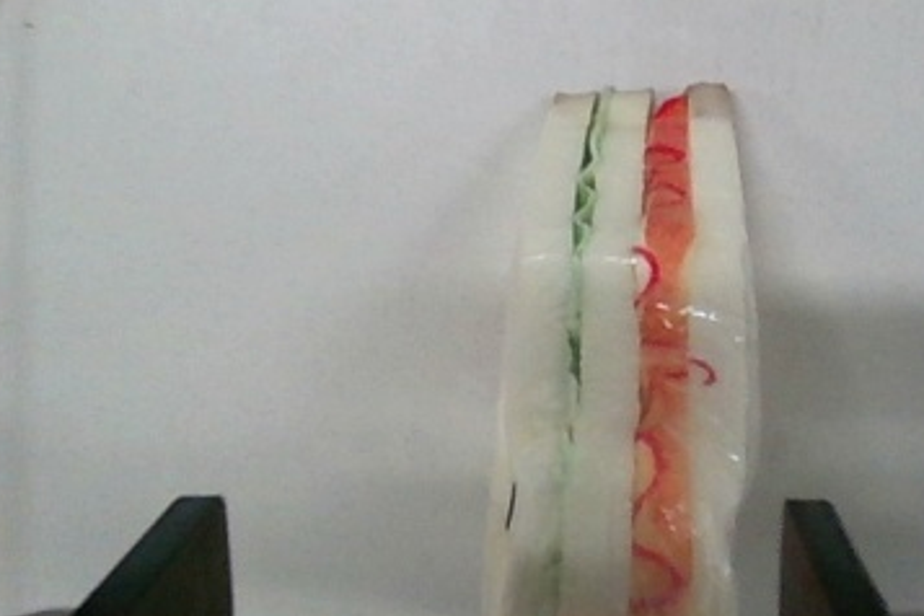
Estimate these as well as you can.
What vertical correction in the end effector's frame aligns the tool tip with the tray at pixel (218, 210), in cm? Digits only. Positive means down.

-3.1

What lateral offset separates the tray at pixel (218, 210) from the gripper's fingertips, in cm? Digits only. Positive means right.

-8.6

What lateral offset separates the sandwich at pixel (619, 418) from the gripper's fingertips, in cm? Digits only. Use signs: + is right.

1.8

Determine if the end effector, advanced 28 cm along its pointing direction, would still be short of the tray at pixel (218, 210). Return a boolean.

False

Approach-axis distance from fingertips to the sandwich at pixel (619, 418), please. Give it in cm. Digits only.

2.5

